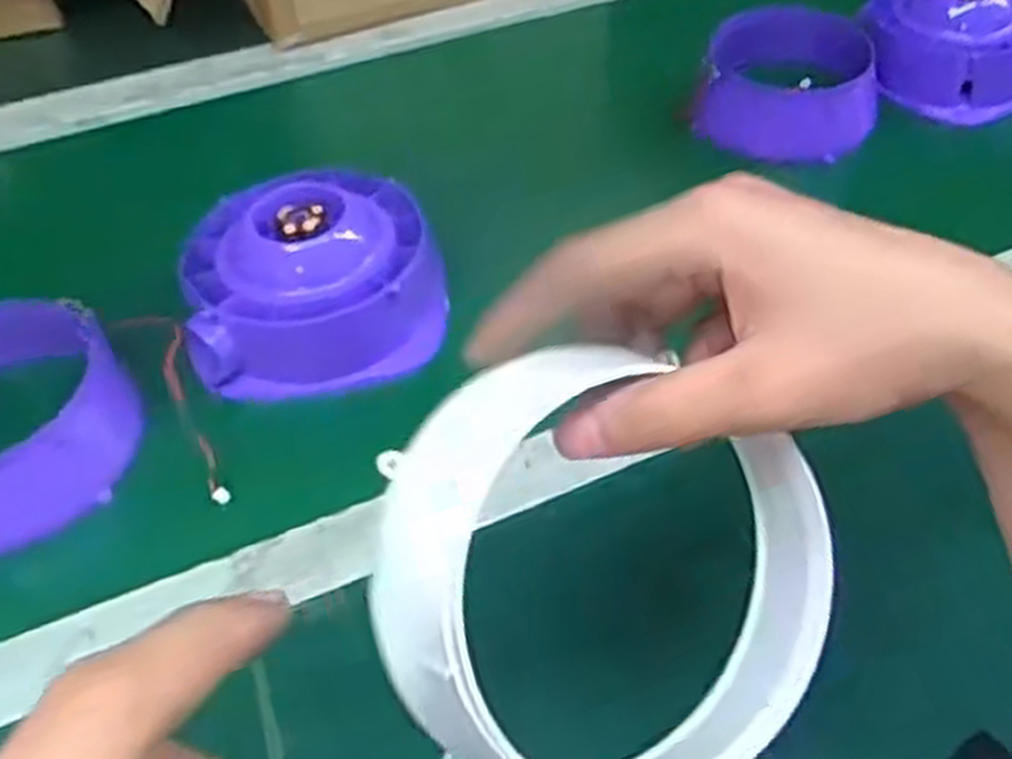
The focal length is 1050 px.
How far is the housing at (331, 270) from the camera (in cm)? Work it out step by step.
Opposite edges: (179, 284), (446, 284)
Physical span ≈ 14.8 cm
Apparent span = 446 − 179 = 267 px
Distance from the camera = focal length × physical span ÷ apparent span = 1050 × 14.8 ÷ 267 = 58.2 cm
